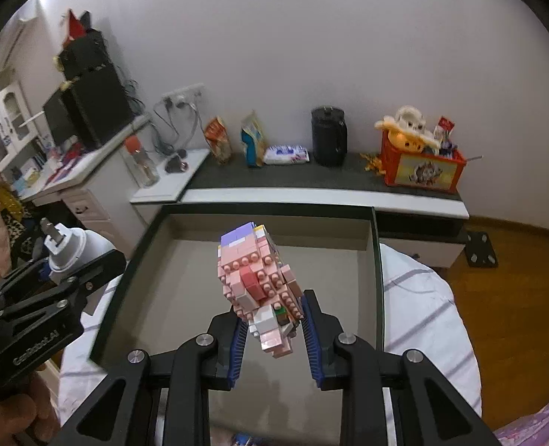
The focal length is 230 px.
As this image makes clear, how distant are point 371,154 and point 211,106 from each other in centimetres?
76.7

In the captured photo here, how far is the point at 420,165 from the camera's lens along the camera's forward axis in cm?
70.5

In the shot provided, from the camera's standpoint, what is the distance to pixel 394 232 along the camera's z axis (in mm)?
790

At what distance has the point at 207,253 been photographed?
296 millimetres

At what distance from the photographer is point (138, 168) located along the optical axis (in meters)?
0.922

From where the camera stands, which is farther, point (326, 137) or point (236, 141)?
point (236, 141)

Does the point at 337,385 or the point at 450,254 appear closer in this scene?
the point at 337,385

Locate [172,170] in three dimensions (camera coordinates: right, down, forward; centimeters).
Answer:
(-48.3, -25.8, 100.3)

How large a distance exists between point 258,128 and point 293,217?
81.9 cm

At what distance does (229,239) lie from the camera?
10.9 cm

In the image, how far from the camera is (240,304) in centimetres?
8.6

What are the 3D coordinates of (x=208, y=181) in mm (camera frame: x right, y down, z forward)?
(-291, -187, 979)

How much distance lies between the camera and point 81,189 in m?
0.690

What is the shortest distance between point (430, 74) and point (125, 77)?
141.2cm

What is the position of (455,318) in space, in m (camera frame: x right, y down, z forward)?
(0.203, 0.101, 0.180)

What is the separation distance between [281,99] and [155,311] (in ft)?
3.003

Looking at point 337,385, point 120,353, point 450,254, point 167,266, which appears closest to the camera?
point 337,385

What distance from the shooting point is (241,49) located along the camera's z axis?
73.4cm

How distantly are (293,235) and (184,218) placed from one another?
153 millimetres

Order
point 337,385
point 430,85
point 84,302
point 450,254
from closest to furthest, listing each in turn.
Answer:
point 337,385
point 84,302
point 430,85
point 450,254

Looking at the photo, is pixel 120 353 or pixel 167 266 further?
pixel 167 266

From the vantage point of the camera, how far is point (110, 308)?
0.653 feet

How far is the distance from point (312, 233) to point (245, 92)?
2.805 ft
